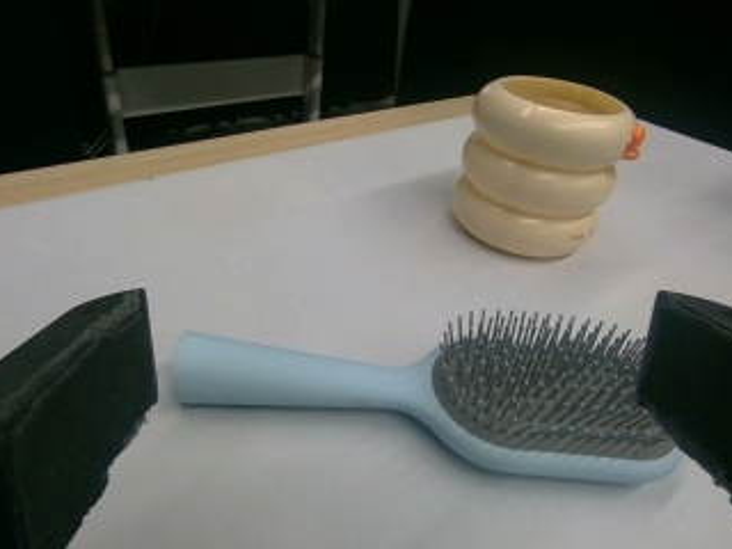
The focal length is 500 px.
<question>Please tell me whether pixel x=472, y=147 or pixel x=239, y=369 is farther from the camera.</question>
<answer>Pixel x=472, y=147 lies farther out.</answer>
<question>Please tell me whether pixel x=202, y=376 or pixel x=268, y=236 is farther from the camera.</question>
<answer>It would be pixel x=268, y=236.</answer>
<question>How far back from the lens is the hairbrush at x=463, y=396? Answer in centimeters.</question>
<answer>I'd say 21.0 cm.</answer>
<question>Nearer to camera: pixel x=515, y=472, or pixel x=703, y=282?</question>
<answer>Pixel x=515, y=472, by the look of it.</answer>
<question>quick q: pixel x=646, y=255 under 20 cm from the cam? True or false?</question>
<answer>False</answer>
